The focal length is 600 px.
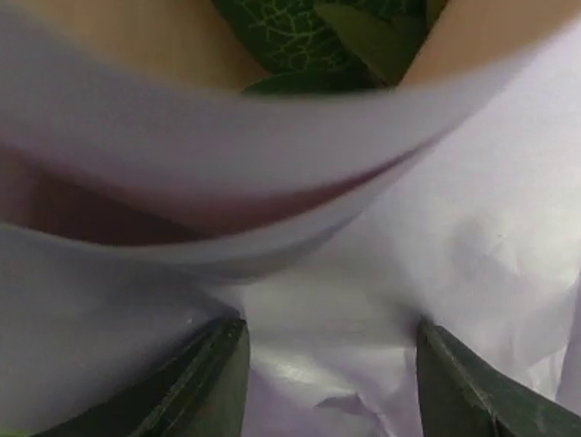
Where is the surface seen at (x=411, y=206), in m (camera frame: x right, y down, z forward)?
(0.027, -0.003, 0.131)

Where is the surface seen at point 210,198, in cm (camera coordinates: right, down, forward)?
(-1.6, -0.4, 12.3)

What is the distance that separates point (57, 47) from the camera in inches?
3.88

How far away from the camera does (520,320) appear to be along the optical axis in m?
0.155

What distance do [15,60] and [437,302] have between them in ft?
0.332

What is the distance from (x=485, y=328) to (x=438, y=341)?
0.037 meters

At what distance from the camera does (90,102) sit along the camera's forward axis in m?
0.105

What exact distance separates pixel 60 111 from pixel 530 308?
0.121 metres

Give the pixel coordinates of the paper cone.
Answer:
(540, 197)

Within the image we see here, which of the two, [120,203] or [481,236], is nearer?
[120,203]

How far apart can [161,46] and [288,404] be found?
91 millimetres

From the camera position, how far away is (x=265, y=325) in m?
0.144

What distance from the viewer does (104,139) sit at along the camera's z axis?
10.9cm

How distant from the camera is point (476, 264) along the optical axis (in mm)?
142

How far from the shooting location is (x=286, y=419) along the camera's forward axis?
0.149 metres

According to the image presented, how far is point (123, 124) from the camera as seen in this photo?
109 mm

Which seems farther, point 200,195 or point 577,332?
point 577,332

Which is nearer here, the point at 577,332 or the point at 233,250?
the point at 233,250
